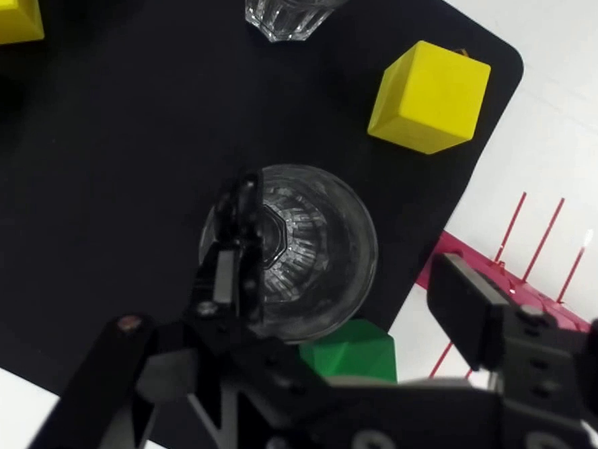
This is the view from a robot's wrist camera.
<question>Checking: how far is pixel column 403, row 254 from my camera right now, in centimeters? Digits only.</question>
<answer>34.5</answer>
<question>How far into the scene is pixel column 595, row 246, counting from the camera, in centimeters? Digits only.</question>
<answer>38.4</answer>
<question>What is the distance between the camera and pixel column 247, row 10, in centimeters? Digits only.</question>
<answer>30.2</answer>
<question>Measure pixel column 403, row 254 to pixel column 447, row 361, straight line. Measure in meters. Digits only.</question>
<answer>0.087</answer>
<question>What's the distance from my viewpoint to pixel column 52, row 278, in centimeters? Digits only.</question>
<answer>28.7</answer>
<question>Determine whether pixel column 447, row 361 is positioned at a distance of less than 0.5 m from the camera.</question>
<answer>Yes.</answer>
